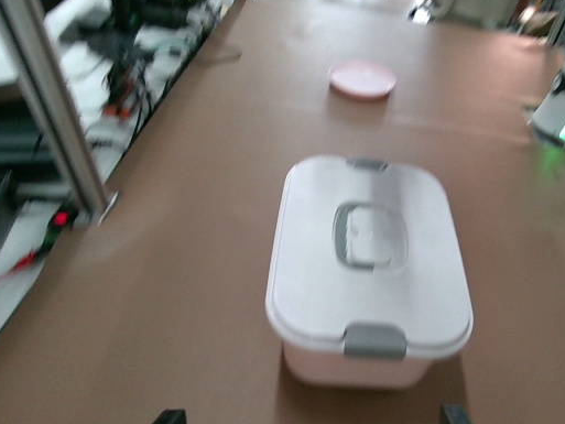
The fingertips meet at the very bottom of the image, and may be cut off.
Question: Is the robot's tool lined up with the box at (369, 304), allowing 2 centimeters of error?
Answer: no

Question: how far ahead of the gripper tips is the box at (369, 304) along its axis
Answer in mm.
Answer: 314 millimeters

